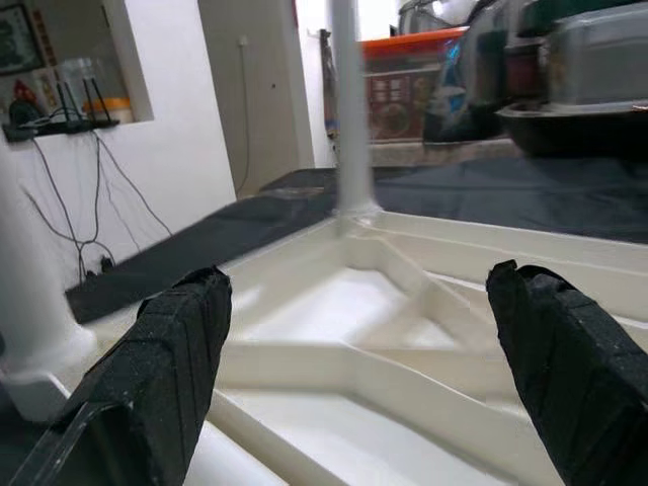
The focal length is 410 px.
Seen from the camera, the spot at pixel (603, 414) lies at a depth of 64 mm.
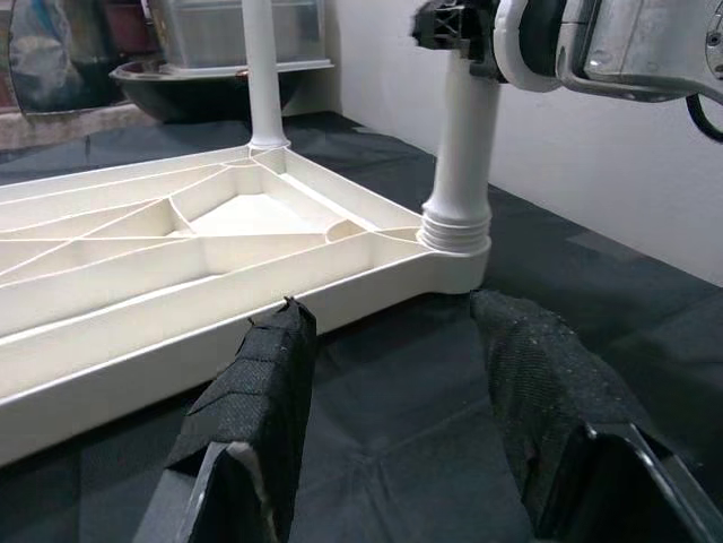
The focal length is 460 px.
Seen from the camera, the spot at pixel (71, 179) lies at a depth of 462 mm.
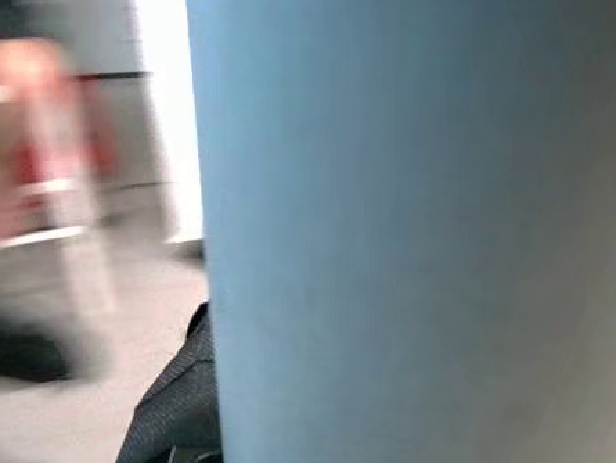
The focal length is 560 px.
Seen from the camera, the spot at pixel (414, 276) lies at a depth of 47 mm.
